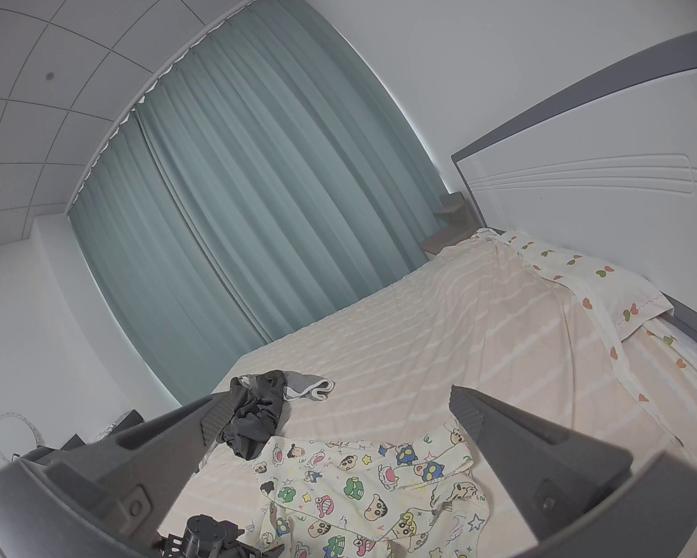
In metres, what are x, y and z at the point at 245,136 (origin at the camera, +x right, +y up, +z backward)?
(-0.726, 1.024, -1.397)

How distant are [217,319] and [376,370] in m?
1.61

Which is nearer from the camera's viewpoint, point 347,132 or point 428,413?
point 428,413

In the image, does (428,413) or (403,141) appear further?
(403,141)

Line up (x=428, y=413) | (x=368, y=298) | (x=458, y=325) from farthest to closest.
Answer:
1. (x=368, y=298)
2. (x=458, y=325)
3. (x=428, y=413)

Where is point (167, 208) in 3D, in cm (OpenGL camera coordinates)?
(-147.5, 58.0, -152.6)

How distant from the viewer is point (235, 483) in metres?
0.50

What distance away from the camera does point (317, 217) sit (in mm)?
1544

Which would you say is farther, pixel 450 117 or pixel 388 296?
pixel 388 296

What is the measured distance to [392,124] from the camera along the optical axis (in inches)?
53.96

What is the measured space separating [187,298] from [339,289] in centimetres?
133.3

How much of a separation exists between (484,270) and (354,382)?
53.9 centimetres

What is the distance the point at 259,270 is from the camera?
5.443ft

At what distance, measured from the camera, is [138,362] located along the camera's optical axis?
1.88 m

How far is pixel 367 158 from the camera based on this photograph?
1448mm

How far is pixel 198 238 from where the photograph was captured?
1589 millimetres

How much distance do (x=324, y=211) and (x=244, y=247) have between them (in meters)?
0.65

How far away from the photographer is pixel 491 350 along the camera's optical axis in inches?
16.55

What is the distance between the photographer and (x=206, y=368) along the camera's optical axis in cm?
194.0

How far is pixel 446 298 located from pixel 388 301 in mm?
440

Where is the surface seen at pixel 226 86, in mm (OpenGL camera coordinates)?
(-899, 1453, -1286)

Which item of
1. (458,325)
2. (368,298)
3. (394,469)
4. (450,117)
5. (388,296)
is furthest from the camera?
(368,298)

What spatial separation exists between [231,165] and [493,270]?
1.72 meters
